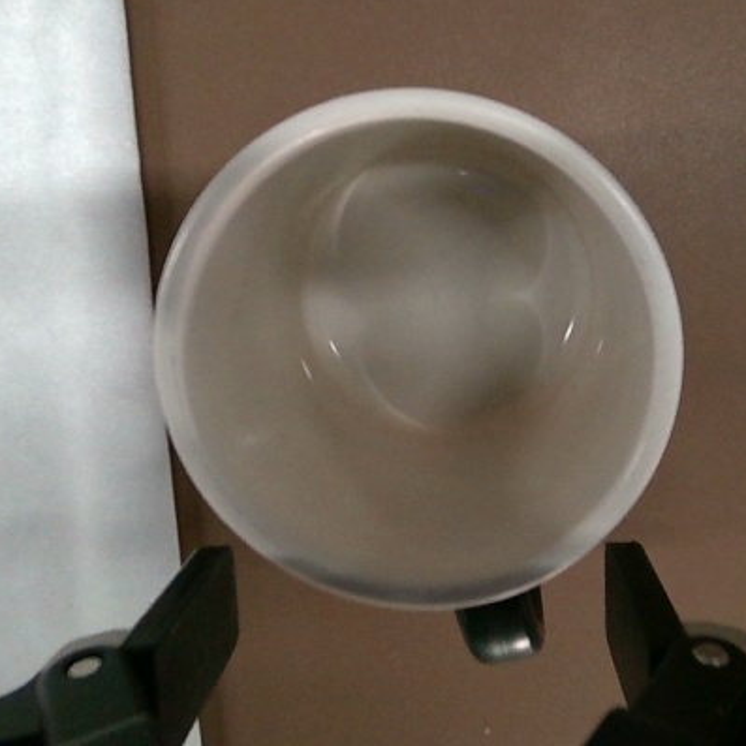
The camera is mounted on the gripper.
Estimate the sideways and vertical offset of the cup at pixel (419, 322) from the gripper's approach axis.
left: 3 mm, up: 47 mm
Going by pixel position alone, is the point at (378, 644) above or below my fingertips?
below
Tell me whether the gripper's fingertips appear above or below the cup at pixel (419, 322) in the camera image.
below
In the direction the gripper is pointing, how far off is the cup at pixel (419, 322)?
54 mm
